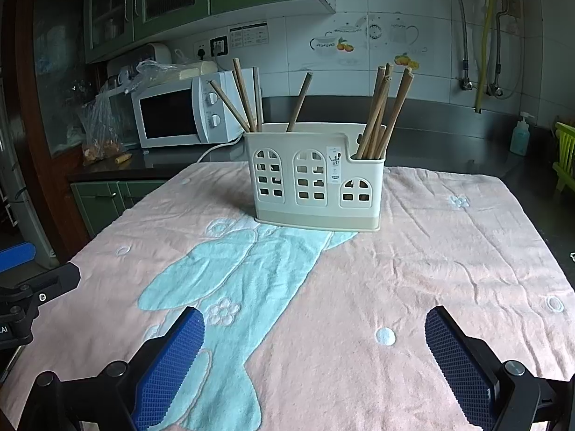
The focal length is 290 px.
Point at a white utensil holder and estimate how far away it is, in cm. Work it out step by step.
Pixel: (309, 183)
Edges: (250, 175), (382, 177)
Apparent span = sqrt((382 - 250)^2 + (177 - 175)^2) = 132 px
Physical span ≈ 18.6 cm
Depth = focal length * physical span / apparent span = 290 * 18.6 / 132 = 40.9 cm
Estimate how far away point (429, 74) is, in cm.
93.6
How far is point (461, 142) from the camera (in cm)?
90.8
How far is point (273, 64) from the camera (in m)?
1.04
